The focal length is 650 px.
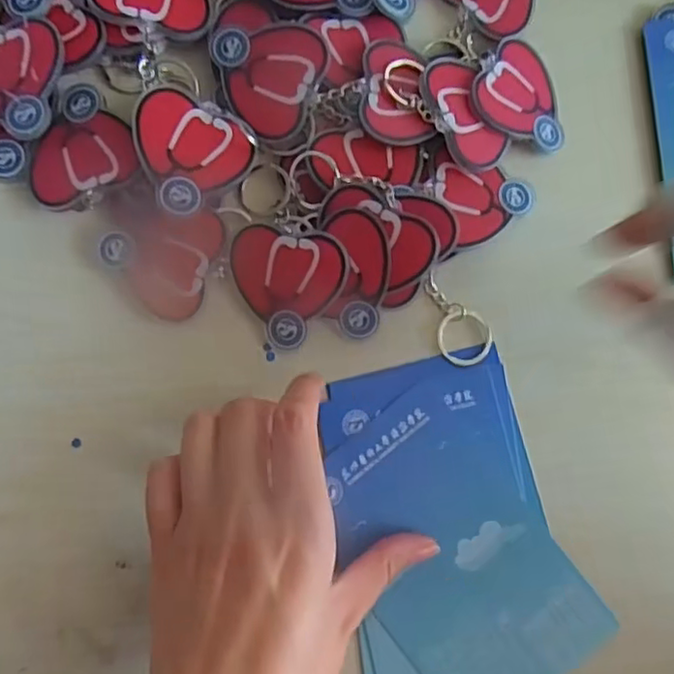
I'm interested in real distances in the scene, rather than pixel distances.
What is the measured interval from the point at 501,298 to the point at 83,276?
187 millimetres

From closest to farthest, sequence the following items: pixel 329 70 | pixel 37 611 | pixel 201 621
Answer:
pixel 201 621, pixel 37 611, pixel 329 70

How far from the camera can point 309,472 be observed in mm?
225

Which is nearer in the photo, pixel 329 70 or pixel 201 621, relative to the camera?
pixel 201 621

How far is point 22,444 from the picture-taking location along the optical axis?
10.60 inches

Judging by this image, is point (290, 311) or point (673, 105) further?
point (673, 105)

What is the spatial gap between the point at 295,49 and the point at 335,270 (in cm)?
10.2

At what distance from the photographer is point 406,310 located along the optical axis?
0.291 metres

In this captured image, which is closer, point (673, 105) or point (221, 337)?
point (221, 337)

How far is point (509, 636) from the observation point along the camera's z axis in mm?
274

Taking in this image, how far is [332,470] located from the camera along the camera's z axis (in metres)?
0.277

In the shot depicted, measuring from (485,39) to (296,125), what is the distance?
10.6 cm

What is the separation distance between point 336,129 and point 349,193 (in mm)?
36

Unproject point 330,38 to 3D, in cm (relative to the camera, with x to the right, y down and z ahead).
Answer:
(-0.3, -13.7, 29.7)

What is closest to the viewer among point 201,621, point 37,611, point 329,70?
point 201,621

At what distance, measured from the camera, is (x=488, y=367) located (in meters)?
0.291

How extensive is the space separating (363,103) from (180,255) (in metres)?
0.105

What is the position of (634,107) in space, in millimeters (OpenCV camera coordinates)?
(148, -114, 322)

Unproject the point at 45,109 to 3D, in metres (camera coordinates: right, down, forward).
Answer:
(-0.123, -0.096, 0.273)

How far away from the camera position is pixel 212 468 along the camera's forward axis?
9.33 inches

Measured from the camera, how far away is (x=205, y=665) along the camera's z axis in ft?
0.671

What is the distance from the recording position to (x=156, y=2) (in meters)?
0.287

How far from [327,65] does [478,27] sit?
82 mm
